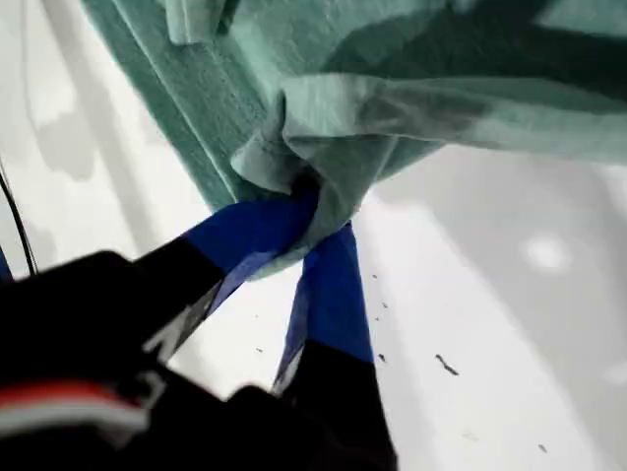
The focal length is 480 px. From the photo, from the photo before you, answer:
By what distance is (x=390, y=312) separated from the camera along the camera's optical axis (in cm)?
20.8

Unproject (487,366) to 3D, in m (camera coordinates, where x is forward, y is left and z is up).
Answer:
(0.189, -0.068, -0.051)

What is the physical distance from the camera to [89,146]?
29.6cm

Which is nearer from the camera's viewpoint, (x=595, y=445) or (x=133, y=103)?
(x=595, y=445)

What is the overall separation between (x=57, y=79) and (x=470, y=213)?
10.00 inches

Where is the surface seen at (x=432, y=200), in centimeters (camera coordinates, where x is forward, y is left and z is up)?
(17.1, -4.2, 1.2)

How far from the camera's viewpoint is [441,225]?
173mm

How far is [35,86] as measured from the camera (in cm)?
30.8

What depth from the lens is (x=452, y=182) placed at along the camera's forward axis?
0.164 metres

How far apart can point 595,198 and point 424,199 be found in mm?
53

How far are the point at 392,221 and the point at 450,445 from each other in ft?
0.359

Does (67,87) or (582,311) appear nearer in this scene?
(582,311)

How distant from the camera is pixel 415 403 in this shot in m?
0.220

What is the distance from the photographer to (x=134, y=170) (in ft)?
0.909

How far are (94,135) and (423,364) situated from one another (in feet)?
0.737

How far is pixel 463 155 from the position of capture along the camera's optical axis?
15.9cm

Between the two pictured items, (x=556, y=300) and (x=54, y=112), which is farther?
(x=54, y=112)

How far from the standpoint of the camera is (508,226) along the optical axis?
0.159 metres

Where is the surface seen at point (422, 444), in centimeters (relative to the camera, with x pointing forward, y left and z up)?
(22.9, -5.1, -9.9)

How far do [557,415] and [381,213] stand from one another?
9.8 centimetres
